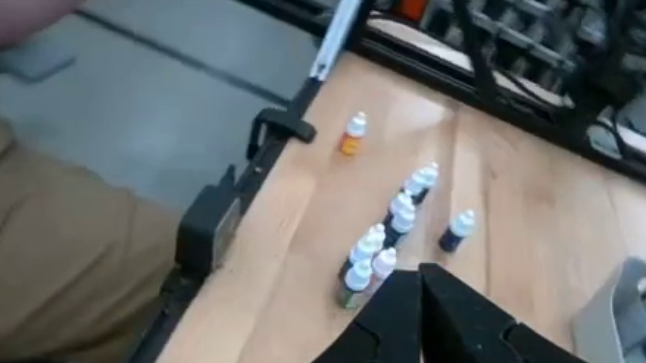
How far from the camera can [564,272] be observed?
476 mm

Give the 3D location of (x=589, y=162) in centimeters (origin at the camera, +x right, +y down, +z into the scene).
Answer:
(40.1, -2.9, 68.1)

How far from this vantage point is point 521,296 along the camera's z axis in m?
0.434

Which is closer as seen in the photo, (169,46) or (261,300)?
(261,300)

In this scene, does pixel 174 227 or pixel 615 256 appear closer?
pixel 615 256

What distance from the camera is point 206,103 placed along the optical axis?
1.809 meters

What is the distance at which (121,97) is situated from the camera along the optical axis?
1699 mm

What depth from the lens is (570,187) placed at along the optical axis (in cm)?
61.1

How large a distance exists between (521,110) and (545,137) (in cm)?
5.6

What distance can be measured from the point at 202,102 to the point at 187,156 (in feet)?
1.013

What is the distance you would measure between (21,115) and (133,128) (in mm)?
298

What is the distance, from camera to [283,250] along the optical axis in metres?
0.393

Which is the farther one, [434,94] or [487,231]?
[434,94]

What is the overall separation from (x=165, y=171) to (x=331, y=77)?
3.329 feet

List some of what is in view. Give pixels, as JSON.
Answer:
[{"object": "small white-capped dropper bottles", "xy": [393, 238]}]

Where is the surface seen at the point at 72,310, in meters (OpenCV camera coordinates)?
(-0.302, 0.158, 0.605)

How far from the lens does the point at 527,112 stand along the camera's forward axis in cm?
68.2

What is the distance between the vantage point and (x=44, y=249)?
23.55 inches
